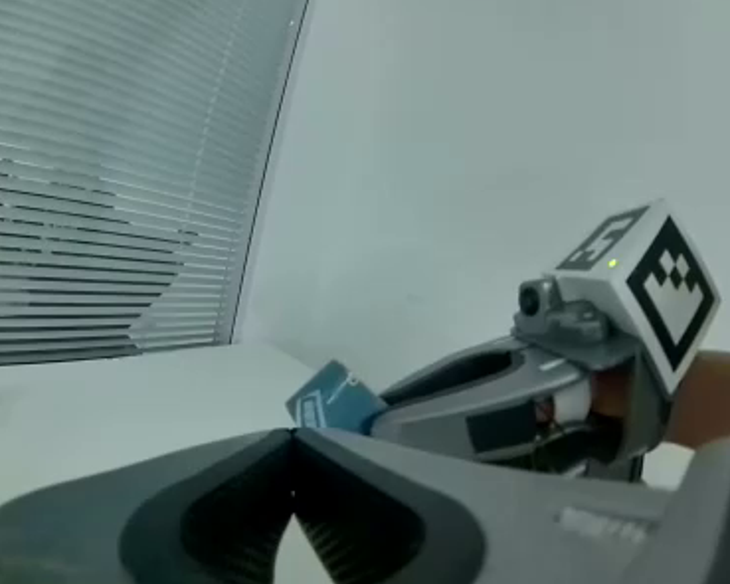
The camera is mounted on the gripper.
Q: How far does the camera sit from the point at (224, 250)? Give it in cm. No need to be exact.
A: It's about 60 centimetres away.
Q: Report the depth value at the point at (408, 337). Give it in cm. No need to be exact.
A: It's about 60 centimetres away.
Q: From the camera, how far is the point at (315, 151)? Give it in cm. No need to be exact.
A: The point at (315, 151) sits about 62 centimetres away.
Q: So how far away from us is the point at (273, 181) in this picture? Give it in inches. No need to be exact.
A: That's 25 inches.
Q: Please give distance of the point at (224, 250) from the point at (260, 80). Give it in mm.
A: ~399 millimetres
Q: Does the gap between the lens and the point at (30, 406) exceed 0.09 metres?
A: yes
